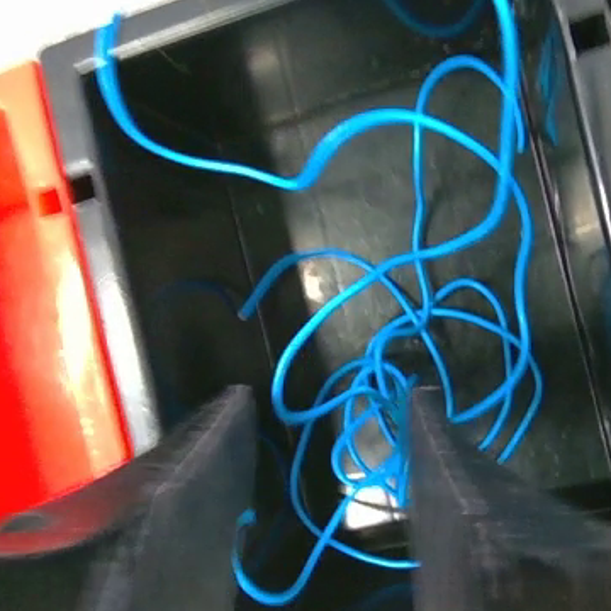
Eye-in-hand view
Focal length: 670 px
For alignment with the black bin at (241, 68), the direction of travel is left.
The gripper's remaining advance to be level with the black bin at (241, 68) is 7.4 cm.
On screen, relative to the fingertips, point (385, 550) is lower.
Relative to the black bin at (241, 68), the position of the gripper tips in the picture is lower.
